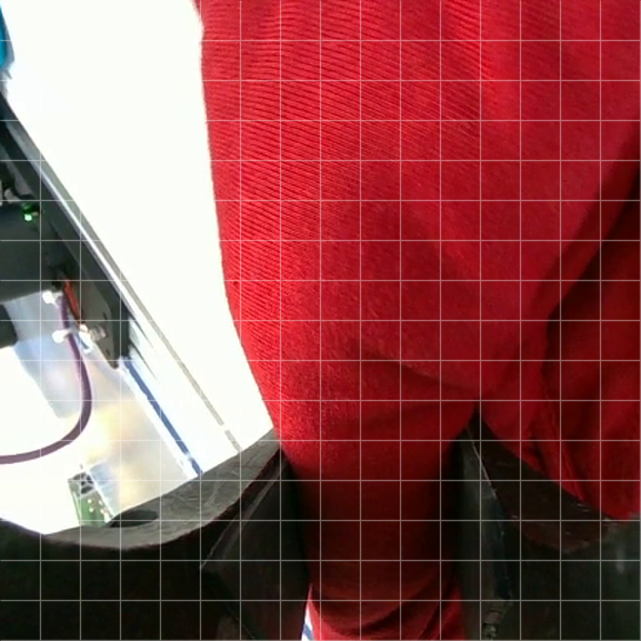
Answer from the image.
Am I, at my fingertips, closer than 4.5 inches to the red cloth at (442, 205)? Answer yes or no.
Yes.
